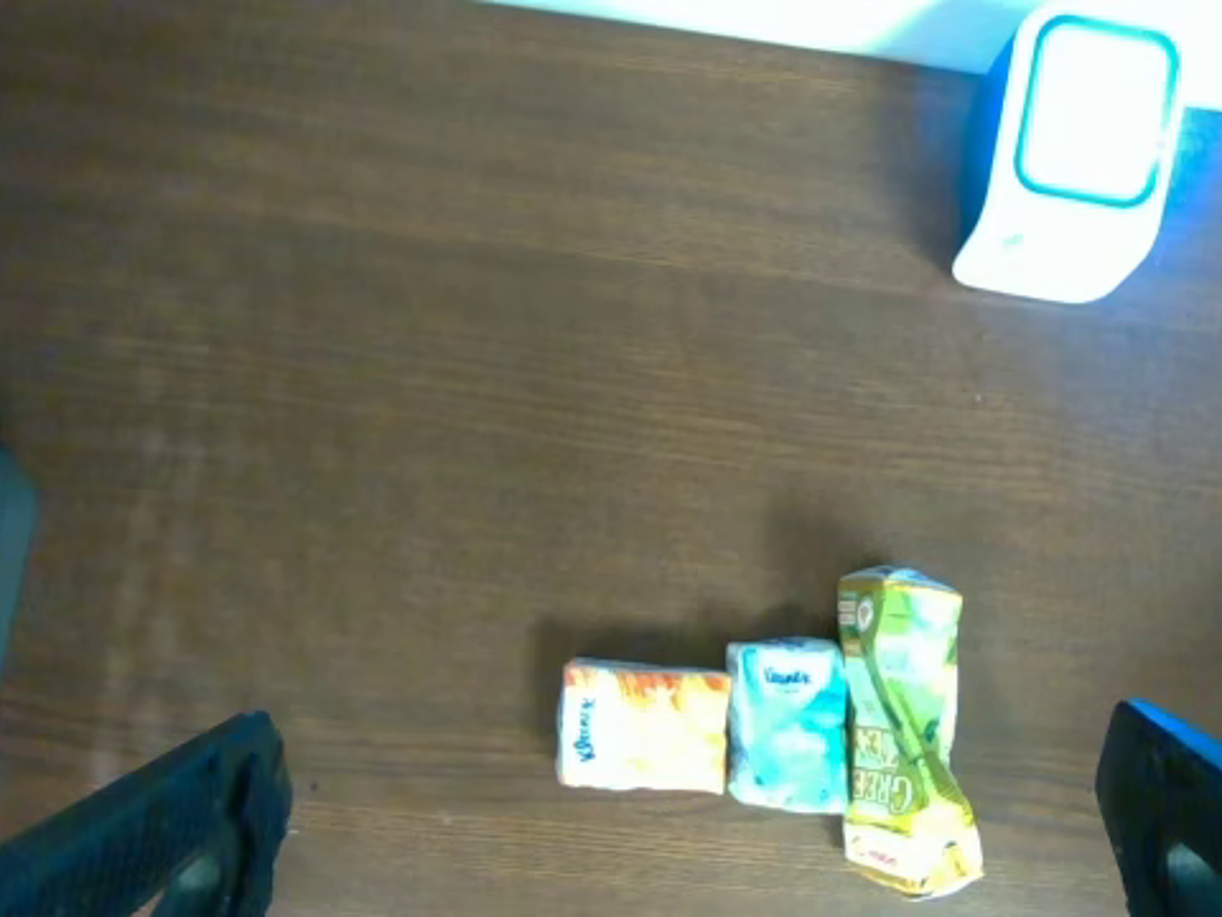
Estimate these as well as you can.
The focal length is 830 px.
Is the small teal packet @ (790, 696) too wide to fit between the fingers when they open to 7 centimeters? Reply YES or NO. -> NO.
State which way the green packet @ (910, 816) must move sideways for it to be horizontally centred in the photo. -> Left.
